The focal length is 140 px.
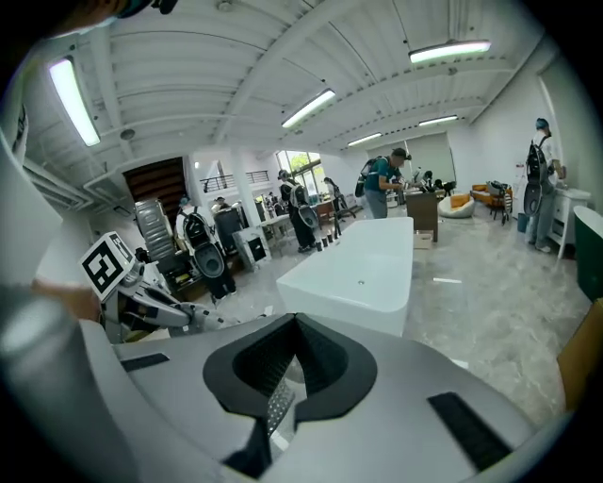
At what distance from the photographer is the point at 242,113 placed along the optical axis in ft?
6.30

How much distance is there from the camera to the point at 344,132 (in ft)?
12.42

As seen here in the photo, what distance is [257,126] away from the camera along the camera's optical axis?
2.51 metres

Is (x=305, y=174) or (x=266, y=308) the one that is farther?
(x=305, y=174)

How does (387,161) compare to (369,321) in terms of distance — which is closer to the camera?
(369,321)

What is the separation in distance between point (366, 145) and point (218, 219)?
543.6cm

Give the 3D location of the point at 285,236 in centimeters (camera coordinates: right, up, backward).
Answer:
(-38.7, 15.4, -376.0)

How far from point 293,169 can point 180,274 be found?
4678 mm

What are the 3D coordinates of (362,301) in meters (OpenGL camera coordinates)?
(0.272, -0.257, -0.562)

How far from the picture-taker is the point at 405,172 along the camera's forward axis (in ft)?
14.02

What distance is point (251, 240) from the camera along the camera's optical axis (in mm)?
2614

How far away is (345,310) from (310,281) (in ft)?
1.22

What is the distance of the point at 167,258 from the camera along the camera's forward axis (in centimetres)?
174.2

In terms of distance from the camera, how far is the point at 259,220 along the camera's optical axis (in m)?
3.12

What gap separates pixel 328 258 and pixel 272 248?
260.5 cm

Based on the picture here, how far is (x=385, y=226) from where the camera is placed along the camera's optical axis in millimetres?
1372

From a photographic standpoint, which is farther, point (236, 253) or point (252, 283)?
point (236, 253)

